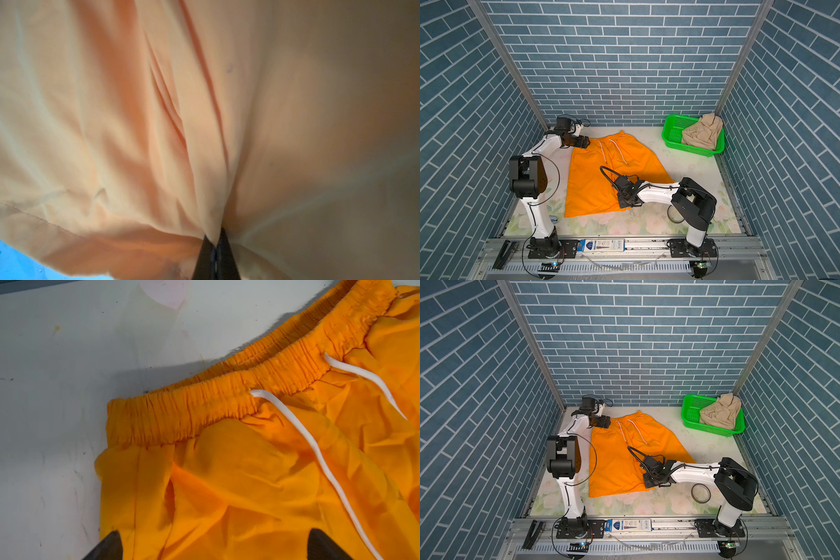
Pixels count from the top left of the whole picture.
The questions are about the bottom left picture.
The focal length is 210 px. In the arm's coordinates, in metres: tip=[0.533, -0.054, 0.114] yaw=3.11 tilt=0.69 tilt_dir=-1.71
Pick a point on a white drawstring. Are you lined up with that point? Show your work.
White drawstring: pixel (329, 474)
Going straight down, the gripper lands at: (203, 508)
Error right in the image ≈ 0.102 m
Error up in the image ≈ 0.022 m
Image right, in the arm's axes = (cos(yaw), sin(yaw)) = (cos(3.11), sin(3.11)) = (-1.000, 0.032)
Image up, in the arm's axes = (-sin(yaw), cos(yaw)) = (-0.032, -1.000)
Move = error right × image right + error up × image up = 0.102 × (-1.000, 0.032) + 0.022 × (-0.032, -1.000) = (-0.103, -0.019) m
Goal = tip + move = (0.533, -0.054) + (-0.103, -0.019) = (0.430, -0.073) m
Length of the move = √((-0.103)² + (-0.019)²) = 0.105 m
Lined up (within 0.02 m)? 0.105 ≥ 0.02, so no
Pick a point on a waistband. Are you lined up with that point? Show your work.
Waistband: pixel (247, 385)
Going straight down, the gripper lands at: (203, 508)
Error right in the image ≈ 0.039 m
Error up in the image ≈ 0.093 m
Image right, in the arm's axes = (cos(yaw), sin(yaw)) = (cos(3.11), sin(3.11)) = (-1.000, 0.032)
Image up, in the arm's axes = (-sin(yaw), cos(yaw)) = (-0.032, -1.000)
Move = error right × image right + error up × image up = 0.039 × (-1.000, 0.032) + 0.093 × (-0.032, -1.000) = (-0.042, -0.092) m
Goal = tip + move = (0.533, -0.054) + (-0.042, -0.092) = (0.491, -0.146) m
Length of the move = √((-0.042)² + (-0.092)²) = 0.101 m
Lined up (within 0.02 m)? 0.101 ≥ 0.02, so no
